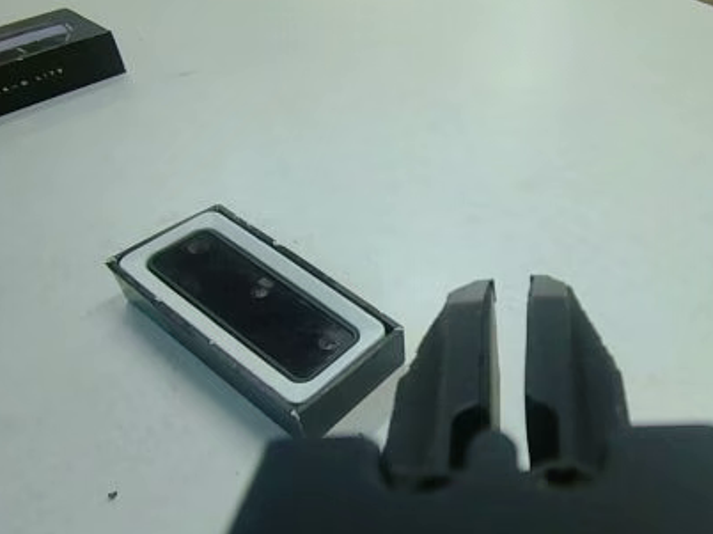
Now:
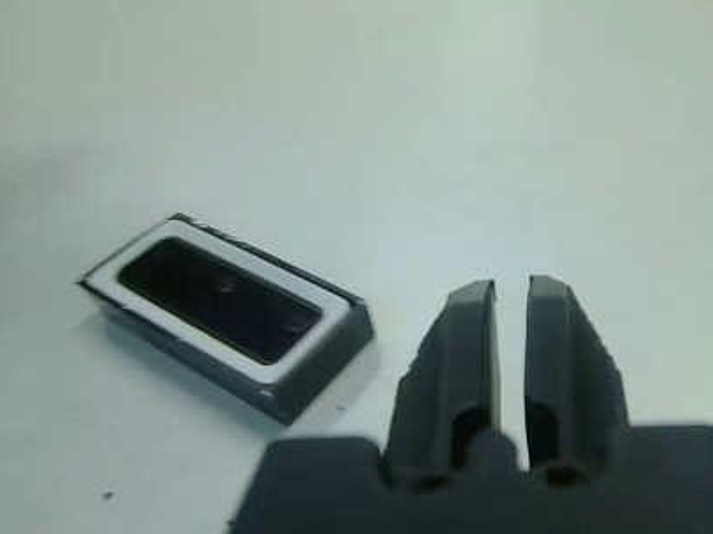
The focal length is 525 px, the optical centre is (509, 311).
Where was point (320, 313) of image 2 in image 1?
[355, 333]
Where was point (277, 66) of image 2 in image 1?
[328, 65]
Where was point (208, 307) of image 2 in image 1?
[241, 311]
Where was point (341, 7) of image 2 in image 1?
[396, 14]
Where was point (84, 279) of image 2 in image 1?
[114, 261]
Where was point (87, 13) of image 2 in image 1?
out of view
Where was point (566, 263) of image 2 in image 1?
[601, 312]
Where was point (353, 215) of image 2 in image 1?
[392, 231]
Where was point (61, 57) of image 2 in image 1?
[110, 21]
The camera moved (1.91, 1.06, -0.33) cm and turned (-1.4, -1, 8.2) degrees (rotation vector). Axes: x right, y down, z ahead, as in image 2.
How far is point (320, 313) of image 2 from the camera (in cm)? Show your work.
In image 1: (355, 333)
Lens distortion: small
Without the rotation = (355, 333) rotated by (1.4, 1, -8.2) degrees = (369, 341)
Disparity in x = 369 - 320 = 49 px
Pixels from centre = 369 - 509 = -140 px
Depth = (focal length × move right - pixels from centre × move ahead) / disparity = (525 × 1.91 - (-140) × (-0.33)) / 49 = (1002.75 - 46.2) / 49 = 956.55 / 49 = 19.5 cm
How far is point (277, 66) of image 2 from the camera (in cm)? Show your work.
In image 1: (328, 65)
Lens distortion: small
Without the rotation = (328, 65) rotated by (1.4, 1, -8.2) degrees = (302, 79)
Disparity in x = 302 - 277 = 25 px
Pixels from centre = 302 - 509 = -207 px
Depth = (focal length × move right - pixels from centre × move ahead) / disparity = (525 × 1.91 - (-207) × (-0.33)) / 25 = (1002.75 - 68.31) / 25 = 934.44 / 25 = 37.4 cm
